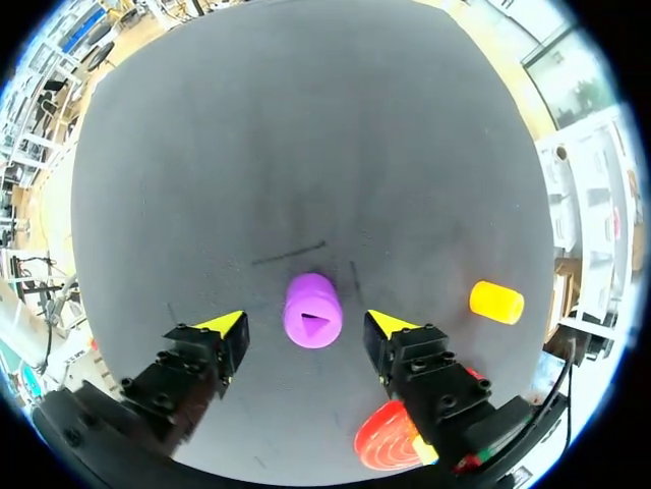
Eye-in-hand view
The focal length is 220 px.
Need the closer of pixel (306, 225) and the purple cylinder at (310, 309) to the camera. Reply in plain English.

For pixel (306, 225) versus the purple cylinder at (310, 309), closer to the camera is the purple cylinder at (310, 309).

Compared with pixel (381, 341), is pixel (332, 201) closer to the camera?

No

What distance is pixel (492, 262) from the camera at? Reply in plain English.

In camera coordinates, pixel (492, 262) has a depth of 15.7 centimetres.

